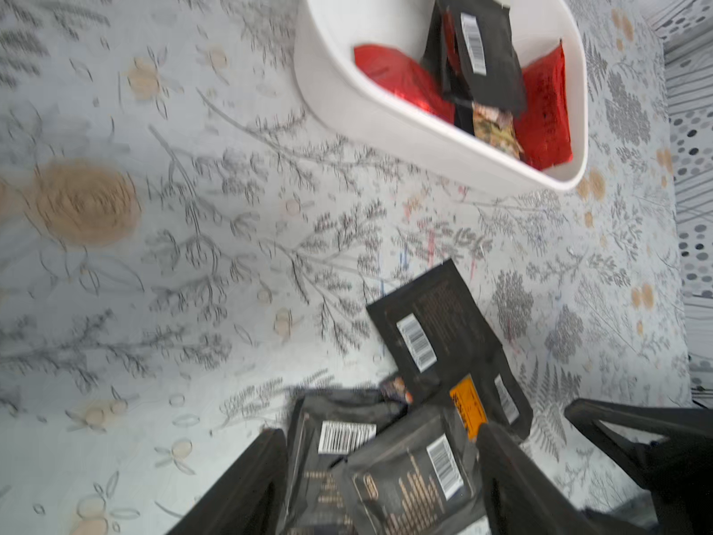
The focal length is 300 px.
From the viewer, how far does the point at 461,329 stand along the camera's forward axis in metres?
0.232

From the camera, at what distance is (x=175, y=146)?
170mm

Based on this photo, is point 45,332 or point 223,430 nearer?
point 45,332

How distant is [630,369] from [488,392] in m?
0.294

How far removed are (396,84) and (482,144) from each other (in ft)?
0.209

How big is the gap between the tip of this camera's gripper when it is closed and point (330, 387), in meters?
0.107

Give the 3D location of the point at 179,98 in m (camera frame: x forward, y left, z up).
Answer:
(0.173, 0.097, 0.087)

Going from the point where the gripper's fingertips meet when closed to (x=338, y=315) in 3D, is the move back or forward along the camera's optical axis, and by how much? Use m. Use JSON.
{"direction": "forward", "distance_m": 0.108}

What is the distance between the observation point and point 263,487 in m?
0.079

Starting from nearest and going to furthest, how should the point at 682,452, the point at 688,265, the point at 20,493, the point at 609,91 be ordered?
1. the point at 20,493
2. the point at 682,452
3. the point at 609,91
4. the point at 688,265

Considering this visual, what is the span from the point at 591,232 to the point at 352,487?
38.1 cm

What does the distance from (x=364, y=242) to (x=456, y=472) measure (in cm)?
16.3

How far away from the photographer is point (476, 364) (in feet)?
0.755

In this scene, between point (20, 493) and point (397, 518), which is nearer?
point (20, 493)

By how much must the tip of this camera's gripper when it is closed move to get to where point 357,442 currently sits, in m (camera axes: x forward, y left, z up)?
(0.098, 0.005, -0.054)

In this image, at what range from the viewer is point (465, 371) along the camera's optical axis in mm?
224

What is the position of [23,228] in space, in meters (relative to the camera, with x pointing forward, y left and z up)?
(0.143, 0.146, 0.016)

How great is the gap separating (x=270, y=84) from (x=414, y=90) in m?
0.092

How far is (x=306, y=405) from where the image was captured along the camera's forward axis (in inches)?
7.19

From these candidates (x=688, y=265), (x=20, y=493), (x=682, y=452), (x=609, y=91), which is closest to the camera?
(x=20, y=493)

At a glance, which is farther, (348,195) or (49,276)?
(348,195)

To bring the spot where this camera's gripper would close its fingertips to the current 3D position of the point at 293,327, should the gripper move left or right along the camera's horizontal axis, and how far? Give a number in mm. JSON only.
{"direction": "left", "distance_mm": 45}

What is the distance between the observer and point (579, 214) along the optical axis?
347 millimetres

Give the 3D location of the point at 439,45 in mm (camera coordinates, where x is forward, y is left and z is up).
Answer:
(211, -60, 148)

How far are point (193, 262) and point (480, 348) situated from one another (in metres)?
0.209

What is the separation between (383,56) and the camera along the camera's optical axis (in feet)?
0.671

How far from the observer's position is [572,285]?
327mm
